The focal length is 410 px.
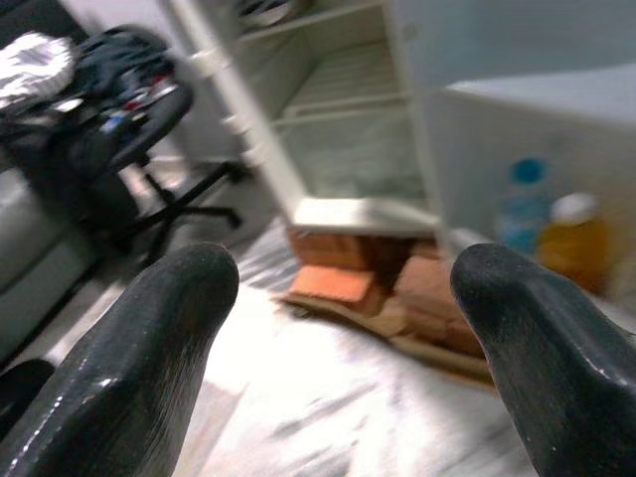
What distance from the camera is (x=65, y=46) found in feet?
3.777

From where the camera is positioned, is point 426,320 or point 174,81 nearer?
point 426,320

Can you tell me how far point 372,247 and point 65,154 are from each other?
0.825 metres

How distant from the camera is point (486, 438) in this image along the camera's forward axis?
28.49 inches

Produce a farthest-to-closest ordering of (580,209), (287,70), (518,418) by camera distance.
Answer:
(287,70) → (580,209) → (518,418)

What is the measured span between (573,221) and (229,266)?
41.5 centimetres

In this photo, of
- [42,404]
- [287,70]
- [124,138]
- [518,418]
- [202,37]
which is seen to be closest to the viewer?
[42,404]

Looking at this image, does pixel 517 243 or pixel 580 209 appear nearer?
pixel 580 209

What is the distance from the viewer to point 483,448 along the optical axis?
28.10 inches

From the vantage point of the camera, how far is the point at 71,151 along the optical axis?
3.413 feet

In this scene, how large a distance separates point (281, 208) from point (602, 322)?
2.853 feet

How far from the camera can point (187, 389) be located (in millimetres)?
76

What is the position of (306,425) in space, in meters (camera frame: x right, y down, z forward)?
(-0.027, 0.404, 0.848)

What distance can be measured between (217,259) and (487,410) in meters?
0.815

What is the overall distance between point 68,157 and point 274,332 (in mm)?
704

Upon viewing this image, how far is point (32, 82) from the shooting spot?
103.1 cm

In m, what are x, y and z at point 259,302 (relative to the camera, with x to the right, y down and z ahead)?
(-0.168, 0.189, 1.133)

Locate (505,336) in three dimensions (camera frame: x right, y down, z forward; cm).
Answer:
(3.7, 2.0, 7.9)

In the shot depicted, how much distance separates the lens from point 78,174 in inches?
41.81

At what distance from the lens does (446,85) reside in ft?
1.367

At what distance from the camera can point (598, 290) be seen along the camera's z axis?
0.428 meters

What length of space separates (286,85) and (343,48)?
162 mm

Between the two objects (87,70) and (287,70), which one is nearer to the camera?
(287,70)
